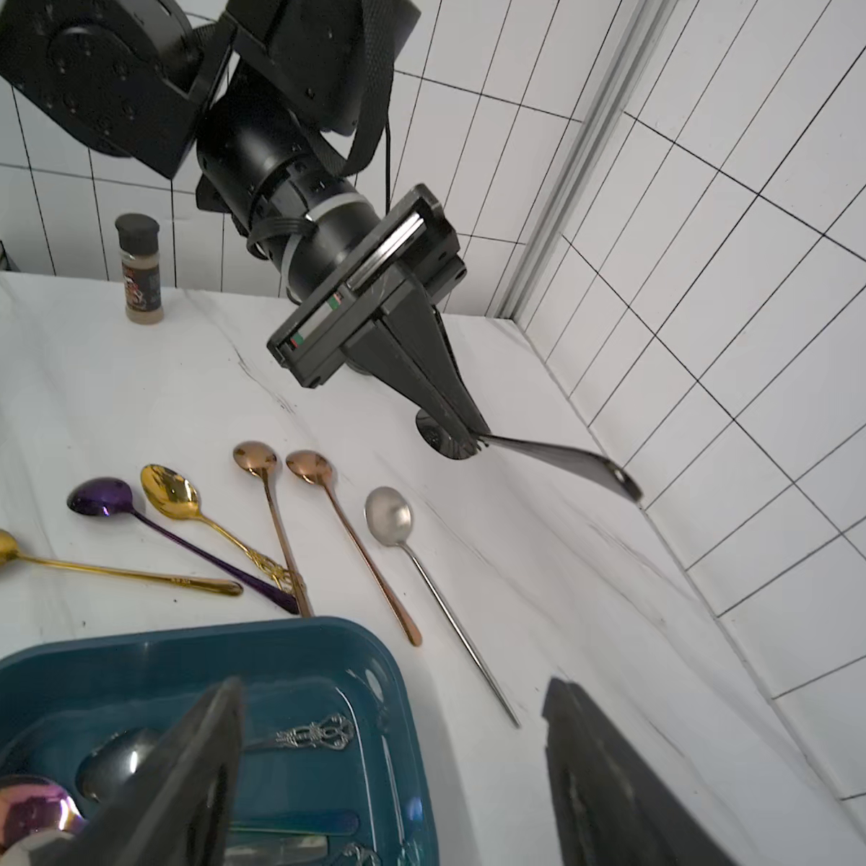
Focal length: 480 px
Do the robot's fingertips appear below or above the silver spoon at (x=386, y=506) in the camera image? below
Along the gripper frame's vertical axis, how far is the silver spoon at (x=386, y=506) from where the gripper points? 17 cm down
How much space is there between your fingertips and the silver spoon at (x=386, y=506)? 35 cm
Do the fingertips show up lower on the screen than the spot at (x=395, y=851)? no
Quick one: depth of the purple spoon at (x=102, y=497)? 39 cm
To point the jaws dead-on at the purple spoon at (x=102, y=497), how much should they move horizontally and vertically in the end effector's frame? 24 cm left, then 13 cm down
